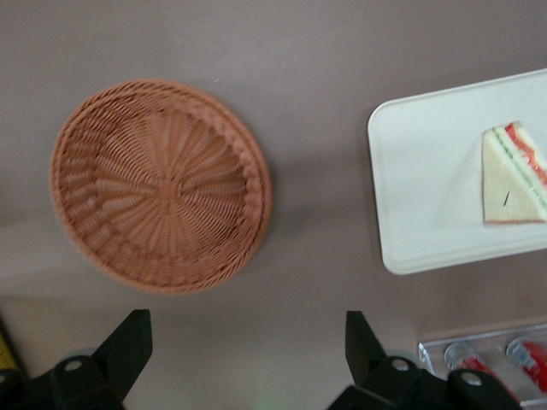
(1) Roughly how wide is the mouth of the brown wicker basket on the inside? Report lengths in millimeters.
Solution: about 274mm
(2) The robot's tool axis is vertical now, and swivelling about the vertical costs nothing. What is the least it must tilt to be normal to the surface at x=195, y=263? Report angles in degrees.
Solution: about 46 degrees
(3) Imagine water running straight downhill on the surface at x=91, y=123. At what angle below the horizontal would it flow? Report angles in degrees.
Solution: about 61 degrees
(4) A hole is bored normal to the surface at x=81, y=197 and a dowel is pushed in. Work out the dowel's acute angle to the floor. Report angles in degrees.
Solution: about 33 degrees
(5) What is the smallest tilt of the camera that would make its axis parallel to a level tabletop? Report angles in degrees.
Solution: about 73 degrees
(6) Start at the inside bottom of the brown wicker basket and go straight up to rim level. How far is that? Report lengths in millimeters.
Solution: about 49mm
